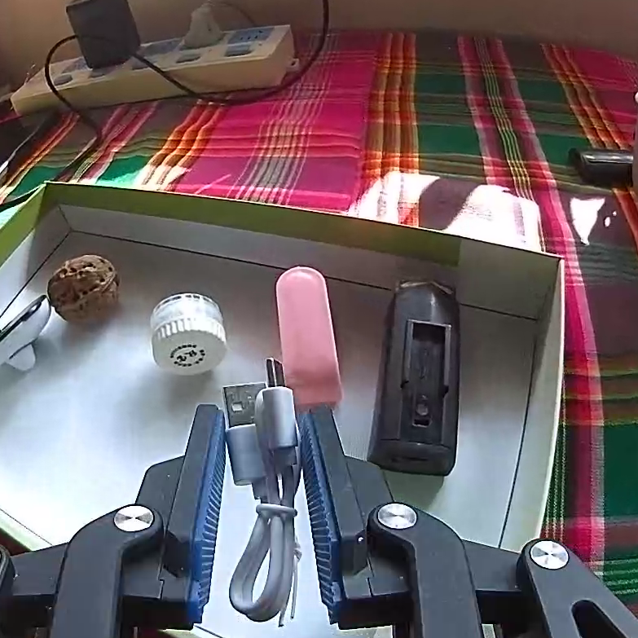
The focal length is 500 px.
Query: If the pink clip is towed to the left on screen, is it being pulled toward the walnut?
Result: yes
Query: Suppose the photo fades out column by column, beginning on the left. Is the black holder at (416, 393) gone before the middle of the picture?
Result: no
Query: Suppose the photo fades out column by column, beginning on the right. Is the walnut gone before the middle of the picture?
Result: no
